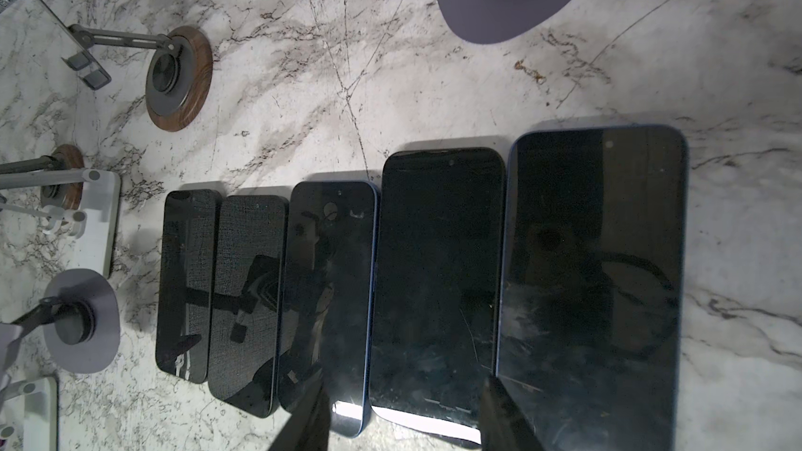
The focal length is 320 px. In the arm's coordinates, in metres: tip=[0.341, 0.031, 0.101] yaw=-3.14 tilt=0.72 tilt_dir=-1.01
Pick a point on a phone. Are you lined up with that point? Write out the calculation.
Phone: at (596, 189)
Where the gripper would land if lowered straight down: (453, 341)
Offset right in the picture ≈ 0.069 m
Offset up in the picture ≈ 0.069 m
Picture right, in the arm's axes = (cos(yaw), sin(yaw)) = (cos(-3.14), sin(-3.14)) = (-1.000, -0.002)
Picture up, in the arm's axes = (-sin(yaw), cos(yaw)) = (0.002, -1.000)
Move = offset right · picture right + offset up · picture up = 0.069 · (-1.000, -0.002) + 0.069 · (0.002, -1.000) = (-0.069, -0.069) m
New position = tip + move = (0.341, 0.031) + (-0.069, -0.069) = (0.272, -0.038) m
Distance to move = √((-0.069)² + (-0.069)²) = 0.098 m
Lined up (within 0.02 m)? 0.098 ≥ 0.02, so no
